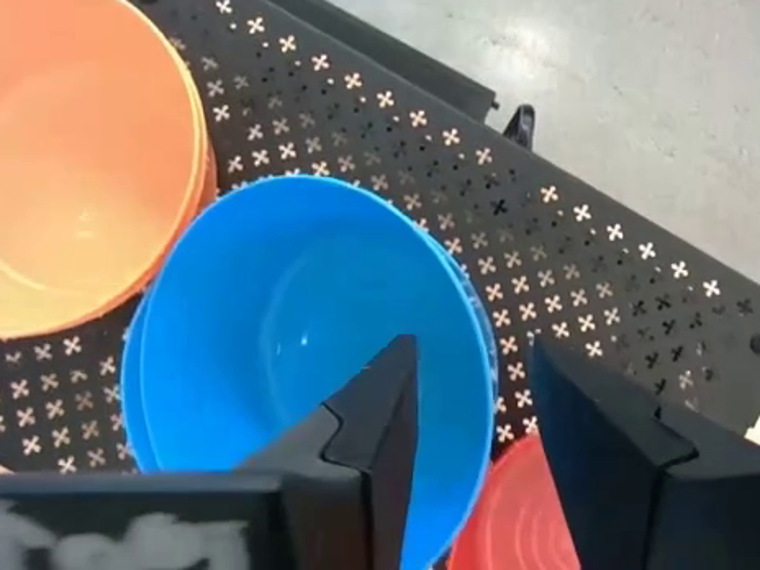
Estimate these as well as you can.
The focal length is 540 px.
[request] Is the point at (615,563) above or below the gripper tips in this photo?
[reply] Below.
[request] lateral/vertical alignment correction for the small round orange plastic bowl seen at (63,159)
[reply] Left: 15.5 centimeters, up: 2.6 centimeters.
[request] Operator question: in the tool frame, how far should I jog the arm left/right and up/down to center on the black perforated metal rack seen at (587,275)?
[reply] Right: 5.2 centimeters, down: 2.3 centimeters.
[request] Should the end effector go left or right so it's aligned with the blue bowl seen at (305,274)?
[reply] Left.
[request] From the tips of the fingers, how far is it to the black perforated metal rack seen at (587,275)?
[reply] About 12.5 centimeters.
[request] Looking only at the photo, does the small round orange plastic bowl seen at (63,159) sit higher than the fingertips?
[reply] Yes.
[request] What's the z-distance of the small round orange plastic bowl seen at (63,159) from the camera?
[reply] About 20.3 centimeters.
